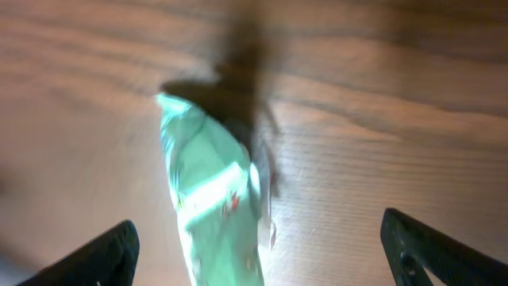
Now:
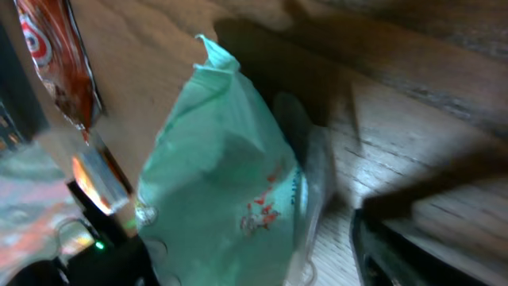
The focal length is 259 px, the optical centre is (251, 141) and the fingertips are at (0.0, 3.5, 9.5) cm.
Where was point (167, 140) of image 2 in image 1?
[185, 162]
